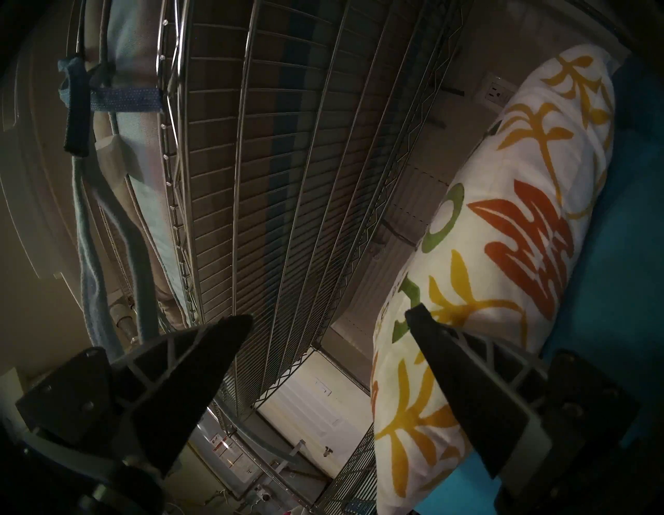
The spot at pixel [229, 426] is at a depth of 0.707 m.
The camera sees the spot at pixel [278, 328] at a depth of 0.545 m.
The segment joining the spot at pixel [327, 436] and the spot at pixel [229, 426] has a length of 1.294 m.
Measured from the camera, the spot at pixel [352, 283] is 0.879 m away.
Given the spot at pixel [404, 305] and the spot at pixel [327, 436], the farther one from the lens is the spot at pixel [327, 436].
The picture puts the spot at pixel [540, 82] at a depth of 0.132 m.
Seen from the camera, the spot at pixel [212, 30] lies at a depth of 0.121 m.
